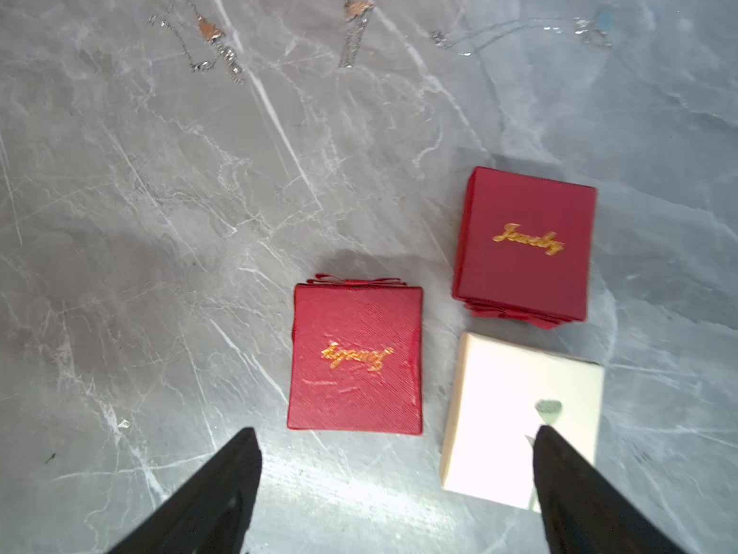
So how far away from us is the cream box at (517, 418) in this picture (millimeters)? Roughly 196mm.
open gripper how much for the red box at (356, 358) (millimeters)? I'd estimate 81mm.
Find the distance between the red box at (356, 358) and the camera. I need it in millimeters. It's 204mm away.
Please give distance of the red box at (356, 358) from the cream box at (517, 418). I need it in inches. It's about 4.1in.
